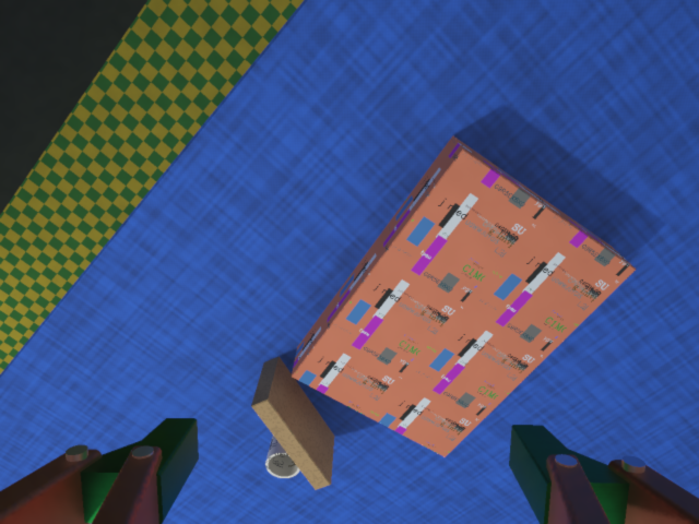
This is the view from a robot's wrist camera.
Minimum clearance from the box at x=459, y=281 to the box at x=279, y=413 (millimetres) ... 20
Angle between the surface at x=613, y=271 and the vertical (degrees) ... 90
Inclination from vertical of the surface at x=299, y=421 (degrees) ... 0
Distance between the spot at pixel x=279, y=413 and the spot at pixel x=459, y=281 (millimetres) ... 182
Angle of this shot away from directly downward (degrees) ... 26
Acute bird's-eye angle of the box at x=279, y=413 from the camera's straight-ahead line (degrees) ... 31
